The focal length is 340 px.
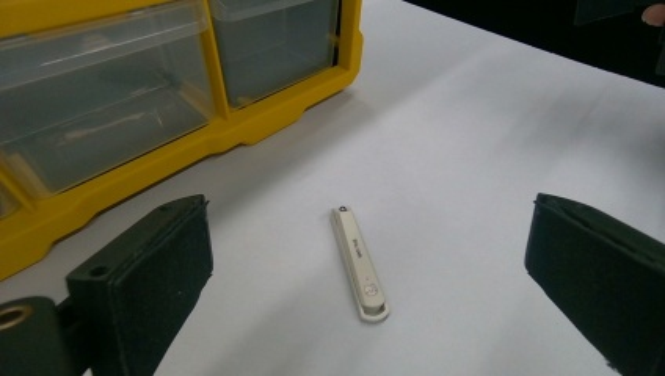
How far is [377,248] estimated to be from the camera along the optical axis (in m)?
0.206

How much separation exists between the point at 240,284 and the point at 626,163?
1.017 ft

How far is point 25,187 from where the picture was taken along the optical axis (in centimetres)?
17.2

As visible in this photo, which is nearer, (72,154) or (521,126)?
(72,154)

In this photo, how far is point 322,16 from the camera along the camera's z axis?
0.264m

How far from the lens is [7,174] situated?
16.2 cm

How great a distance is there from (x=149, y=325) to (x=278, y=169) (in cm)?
18.6

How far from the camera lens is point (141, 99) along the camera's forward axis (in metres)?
0.195

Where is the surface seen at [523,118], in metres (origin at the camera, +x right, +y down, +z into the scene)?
(0.175, -0.064, 0.311)

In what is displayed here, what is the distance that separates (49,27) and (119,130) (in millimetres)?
64

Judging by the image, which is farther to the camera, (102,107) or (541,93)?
(541,93)

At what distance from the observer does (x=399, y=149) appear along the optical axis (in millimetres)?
270

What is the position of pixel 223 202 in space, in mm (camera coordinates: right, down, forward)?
(-71, 10, 222)

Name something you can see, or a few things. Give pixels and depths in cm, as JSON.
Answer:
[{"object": "stick", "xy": [358, 263], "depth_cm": 18.5}]

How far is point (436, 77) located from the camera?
1.160 ft

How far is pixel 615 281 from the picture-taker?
0.223 feet

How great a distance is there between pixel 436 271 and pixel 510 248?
0.054 meters

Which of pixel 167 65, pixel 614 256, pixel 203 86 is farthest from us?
pixel 203 86
